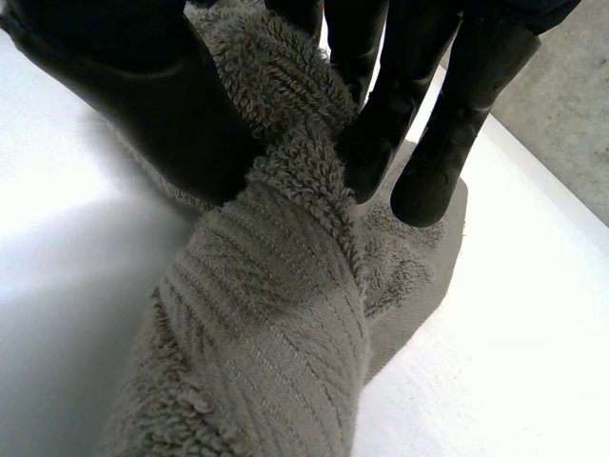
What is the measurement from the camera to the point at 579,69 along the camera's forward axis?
57.3 centimetres

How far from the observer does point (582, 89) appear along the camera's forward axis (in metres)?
0.575

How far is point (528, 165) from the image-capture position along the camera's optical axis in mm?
574

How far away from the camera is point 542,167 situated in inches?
24.13

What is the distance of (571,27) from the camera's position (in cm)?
57.1

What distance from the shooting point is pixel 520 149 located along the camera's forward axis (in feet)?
1.991

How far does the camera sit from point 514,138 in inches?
24.83

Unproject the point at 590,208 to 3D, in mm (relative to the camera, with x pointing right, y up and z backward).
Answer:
(463, 28, -594)

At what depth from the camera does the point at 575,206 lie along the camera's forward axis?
0.562 metres

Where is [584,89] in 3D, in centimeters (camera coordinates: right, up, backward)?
(43.8, 20.9, -57.3)

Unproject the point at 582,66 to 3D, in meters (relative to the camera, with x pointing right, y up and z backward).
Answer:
(0.432, 0.244, -0.570)

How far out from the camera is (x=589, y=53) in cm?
56.2
